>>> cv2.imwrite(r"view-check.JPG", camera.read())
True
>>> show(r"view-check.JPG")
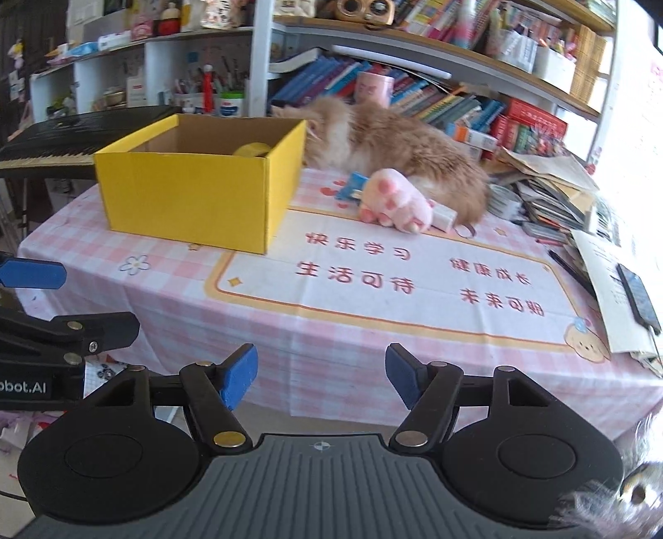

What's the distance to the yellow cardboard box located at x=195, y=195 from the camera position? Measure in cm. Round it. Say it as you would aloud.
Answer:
Thirty-one centimetres.
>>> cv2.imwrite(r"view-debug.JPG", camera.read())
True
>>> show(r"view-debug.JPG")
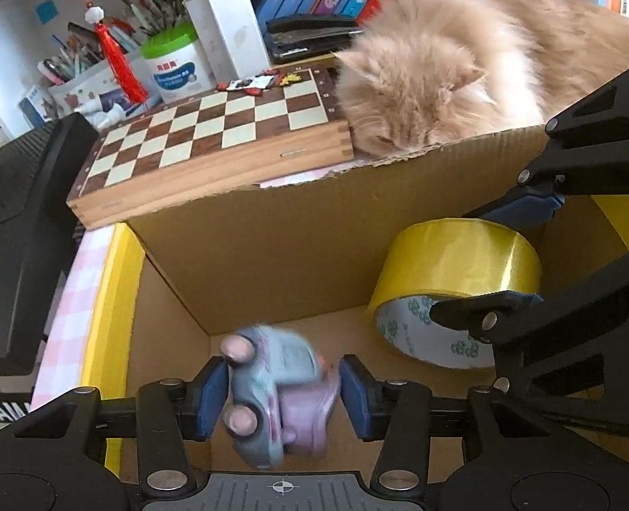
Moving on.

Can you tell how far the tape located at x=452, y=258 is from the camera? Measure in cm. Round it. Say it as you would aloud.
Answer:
Sixteen centimetres.
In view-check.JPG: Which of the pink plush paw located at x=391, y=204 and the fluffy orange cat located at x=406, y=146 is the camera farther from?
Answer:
The fluffy orange cat.
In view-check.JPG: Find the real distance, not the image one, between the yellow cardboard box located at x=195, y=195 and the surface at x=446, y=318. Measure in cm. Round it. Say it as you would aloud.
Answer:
Thirty centimetres.
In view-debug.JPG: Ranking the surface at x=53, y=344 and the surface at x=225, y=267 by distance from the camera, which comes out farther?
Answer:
The surface at x=53, y=344.
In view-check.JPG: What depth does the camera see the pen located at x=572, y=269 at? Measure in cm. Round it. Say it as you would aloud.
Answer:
Forty-two centimetres.
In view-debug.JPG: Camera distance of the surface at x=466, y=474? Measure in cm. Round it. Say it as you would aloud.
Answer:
Six centimetres.
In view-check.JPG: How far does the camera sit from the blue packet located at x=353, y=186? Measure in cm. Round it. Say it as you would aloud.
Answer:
Forty-eight centimetres.
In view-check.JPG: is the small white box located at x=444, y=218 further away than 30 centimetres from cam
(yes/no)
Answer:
Yes.
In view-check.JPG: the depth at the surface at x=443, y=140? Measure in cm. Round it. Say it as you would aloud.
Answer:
Fifty centimetres.
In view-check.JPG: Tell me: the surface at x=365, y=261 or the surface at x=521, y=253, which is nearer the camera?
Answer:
The surface at x=365, y=261.
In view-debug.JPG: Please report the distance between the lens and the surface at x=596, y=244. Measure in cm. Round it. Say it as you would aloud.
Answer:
Sixteen centimetres.
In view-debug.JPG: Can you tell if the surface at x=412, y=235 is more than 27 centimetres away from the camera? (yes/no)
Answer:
No.
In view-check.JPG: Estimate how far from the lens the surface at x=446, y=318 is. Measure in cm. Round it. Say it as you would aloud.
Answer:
Thirty-one centimetres.
